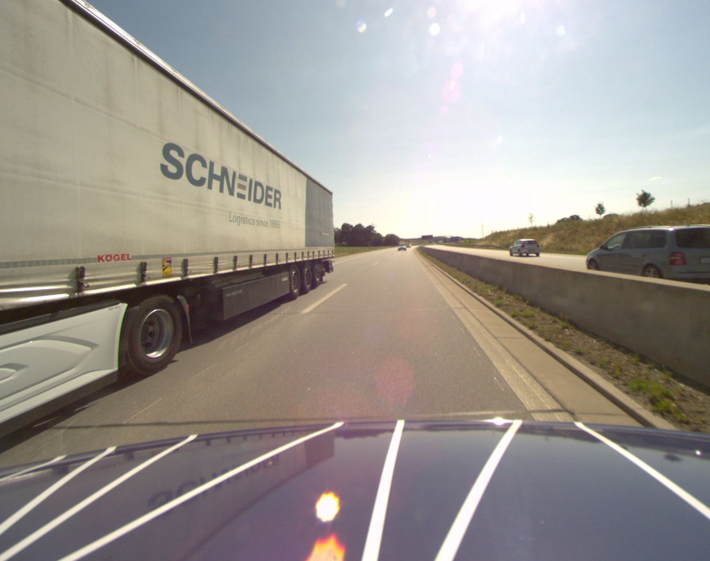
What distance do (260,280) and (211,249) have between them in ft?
9.48

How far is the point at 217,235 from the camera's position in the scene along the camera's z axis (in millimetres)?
6151

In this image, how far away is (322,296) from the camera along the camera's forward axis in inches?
463

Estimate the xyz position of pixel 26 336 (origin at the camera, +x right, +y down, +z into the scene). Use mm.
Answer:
(-2994, 493, 3712)

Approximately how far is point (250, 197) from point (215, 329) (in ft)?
9.29

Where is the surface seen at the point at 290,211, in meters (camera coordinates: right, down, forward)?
(-1.75, -1.96, 9.94)

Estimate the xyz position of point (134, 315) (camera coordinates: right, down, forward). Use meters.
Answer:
(-2.61, 0.39, 4.63)

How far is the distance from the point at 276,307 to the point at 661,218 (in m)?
33.5

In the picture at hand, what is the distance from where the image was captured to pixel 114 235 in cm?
409

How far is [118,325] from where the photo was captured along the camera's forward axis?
4.23 m

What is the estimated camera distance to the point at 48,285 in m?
3.46

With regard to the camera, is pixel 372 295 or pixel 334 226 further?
pixel 334 226

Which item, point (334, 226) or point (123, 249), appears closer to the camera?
point (123, 249)

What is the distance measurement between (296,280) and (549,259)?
19.4m

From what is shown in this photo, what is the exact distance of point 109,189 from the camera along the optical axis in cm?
399

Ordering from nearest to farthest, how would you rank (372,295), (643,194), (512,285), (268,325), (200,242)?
1. (200,242)
2. (268,325)
3. (512,285)
4. (372,295)
5. (643,194)

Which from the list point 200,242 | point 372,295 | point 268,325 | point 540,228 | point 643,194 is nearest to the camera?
point 200,242

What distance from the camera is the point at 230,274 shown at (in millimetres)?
6572

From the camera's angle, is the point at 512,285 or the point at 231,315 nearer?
the point at 231,315

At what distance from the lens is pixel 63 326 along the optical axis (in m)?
4.42

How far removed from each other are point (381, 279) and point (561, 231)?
38.6 meters

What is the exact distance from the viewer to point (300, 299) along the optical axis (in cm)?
1124

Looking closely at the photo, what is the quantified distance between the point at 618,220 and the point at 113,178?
41438mm
